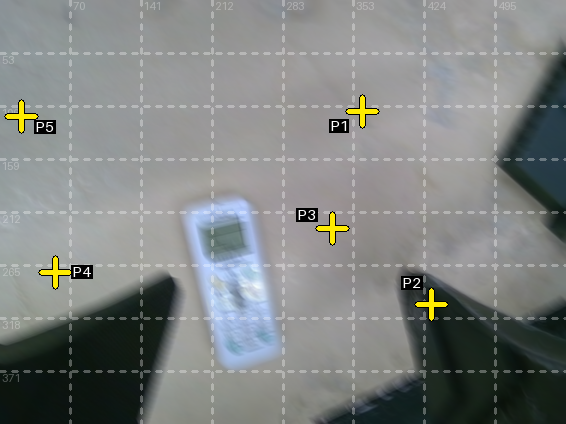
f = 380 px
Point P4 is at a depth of 280 mm.
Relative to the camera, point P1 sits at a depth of 323 mm.
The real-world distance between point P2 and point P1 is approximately 240 mm.
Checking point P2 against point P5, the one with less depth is point P2.
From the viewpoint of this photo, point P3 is 330 mm away.
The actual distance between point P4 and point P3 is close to 211 mm.
